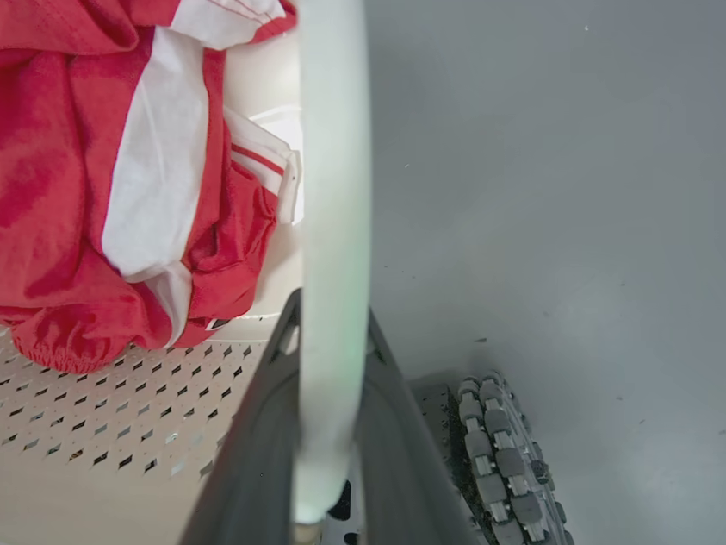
Prompt: How far off is the surface at 685,248 from whoever took this picture?
a: 64.7 centimeters
b: 100.3 centimeters
c: 26.9 centimeters
d: 41.8 centimeters
Response: d

Prompt: The surface at 717,435 is less than 25 centimeters from camera, true?
a: No
b: Yes
Response: a

Prompt: Say which is nearer to the lens: the surface at 432,342 or the surface at 529,109.
a: the surface at 529,109
b: the surface at 432,342
Response: a

Prompt: Estimate, in the real 3D scene, the distance from the surface at 685,248 to the surface at 723,33.
a: 18.3 centimeters
b: 35.8 centimeters
Response: a

